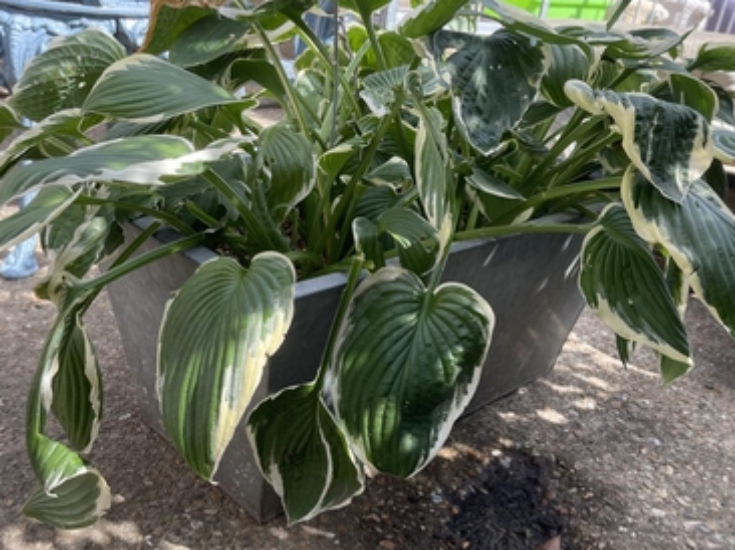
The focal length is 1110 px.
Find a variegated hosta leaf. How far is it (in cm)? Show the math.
Pixel: (219, 350)
Edge pixels: (183, 456), (262, 253)
Apparent size = sqrt((262 - 183)^2 + (456 - 253)^2) = 218 px
Actual size ≈ 16.4 cm
Depth = focal length * actual size / apparent size = 1110 * 16.4 / 218 = 83.5 cm
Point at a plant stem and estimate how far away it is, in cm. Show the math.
Pixel: (338, 320)
Edge pixels: (316, 392), (360, 255)
Apparent size = sqrt((360 - 316)^2 + (392 - 255)^2) = 144 px
Actual size ≈ 12.3 cm
Depth = focal length * actual size / apparent size = 1110 * 12.3 / 144 = 94.8 cm
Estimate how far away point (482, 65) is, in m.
0.944
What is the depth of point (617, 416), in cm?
133.8
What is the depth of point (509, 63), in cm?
95.1
